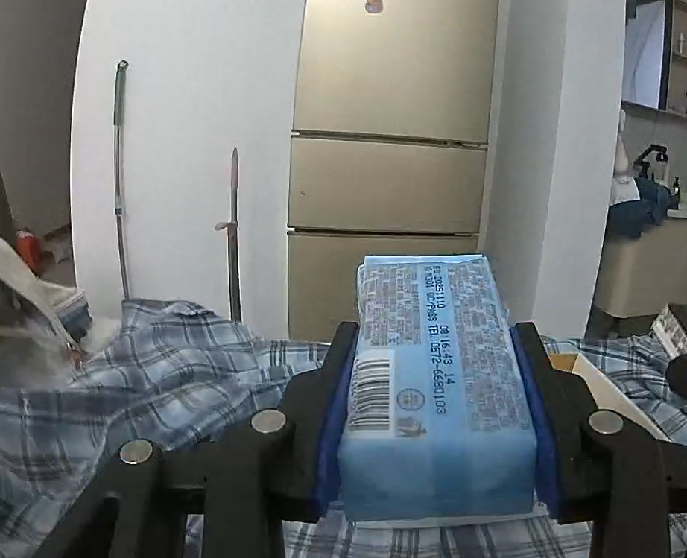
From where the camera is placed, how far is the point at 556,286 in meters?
1.405

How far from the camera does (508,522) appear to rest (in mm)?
272

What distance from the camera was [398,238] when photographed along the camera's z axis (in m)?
1.223

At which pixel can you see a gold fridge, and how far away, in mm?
(399, 48), 1063 mm

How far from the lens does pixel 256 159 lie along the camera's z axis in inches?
63.66

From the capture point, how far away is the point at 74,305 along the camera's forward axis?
494 mm

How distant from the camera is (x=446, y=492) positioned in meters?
0.087

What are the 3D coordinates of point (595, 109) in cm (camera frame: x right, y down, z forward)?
(78.9, -52.9, 121.8)

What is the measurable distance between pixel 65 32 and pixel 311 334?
3295mm

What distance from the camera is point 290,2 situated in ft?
4.732

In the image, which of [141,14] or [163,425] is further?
[141,14]

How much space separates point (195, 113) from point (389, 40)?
0.830 metres

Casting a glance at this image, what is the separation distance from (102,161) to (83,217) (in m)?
0.238

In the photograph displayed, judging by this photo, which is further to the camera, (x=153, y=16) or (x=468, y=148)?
(x=153, y=16)

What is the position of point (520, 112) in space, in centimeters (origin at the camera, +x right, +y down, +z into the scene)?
(62.7, -59.8, 148.0)

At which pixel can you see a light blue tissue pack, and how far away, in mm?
(437, 384), 102 mm

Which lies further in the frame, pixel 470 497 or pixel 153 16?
pixel 153 16

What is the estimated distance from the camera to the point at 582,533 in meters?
0.249

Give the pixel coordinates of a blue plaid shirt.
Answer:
(64, 428)

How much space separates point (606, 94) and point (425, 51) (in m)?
0.646
